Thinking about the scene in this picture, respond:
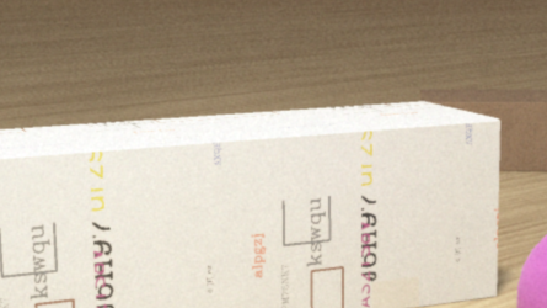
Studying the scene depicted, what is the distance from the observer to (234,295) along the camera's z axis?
1.535 ft

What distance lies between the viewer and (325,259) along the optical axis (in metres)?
0.480

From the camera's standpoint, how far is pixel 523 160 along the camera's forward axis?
0.795 meters

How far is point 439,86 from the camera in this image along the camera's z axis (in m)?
1.285

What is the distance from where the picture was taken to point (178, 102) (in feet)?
3.887

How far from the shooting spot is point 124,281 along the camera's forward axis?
451mm

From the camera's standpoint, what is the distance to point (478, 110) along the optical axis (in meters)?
0.794

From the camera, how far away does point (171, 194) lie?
1.484 ft

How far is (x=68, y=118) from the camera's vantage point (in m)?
1.084
